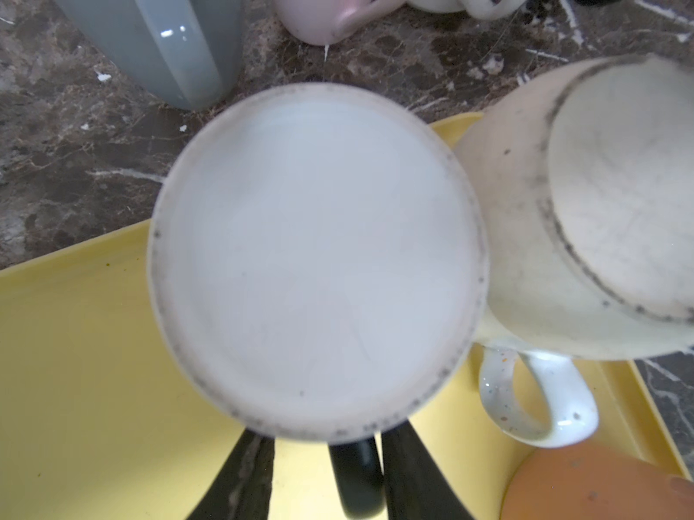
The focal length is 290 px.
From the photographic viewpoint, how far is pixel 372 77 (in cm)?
18.7

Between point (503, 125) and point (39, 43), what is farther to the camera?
point (39, 43)

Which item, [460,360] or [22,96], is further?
[22,96]

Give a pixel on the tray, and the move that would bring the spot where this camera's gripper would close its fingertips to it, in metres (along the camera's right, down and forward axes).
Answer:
[27,360], offset (-0.149, -0.005, 0.038)

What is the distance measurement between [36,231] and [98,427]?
0.103 metres

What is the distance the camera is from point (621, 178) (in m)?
0.079

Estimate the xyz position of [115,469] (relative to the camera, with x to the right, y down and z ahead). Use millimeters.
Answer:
(-110, 93, 130)

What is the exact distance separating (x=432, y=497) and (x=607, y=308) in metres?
0.058

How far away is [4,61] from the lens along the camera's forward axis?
0.516 feet

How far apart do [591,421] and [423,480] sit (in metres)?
0.080

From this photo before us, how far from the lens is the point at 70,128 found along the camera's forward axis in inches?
6.15

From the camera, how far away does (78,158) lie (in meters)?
0.154

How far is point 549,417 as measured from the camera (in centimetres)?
11.0

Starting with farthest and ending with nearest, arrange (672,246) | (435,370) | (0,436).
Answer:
(0,436) > (672,246) > (435,370)

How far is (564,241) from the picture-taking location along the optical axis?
0.241 feet

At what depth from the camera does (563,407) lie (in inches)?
4.23

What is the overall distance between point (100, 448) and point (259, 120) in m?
0.166

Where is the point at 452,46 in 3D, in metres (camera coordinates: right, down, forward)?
(0.069, -0.133, 0.199)
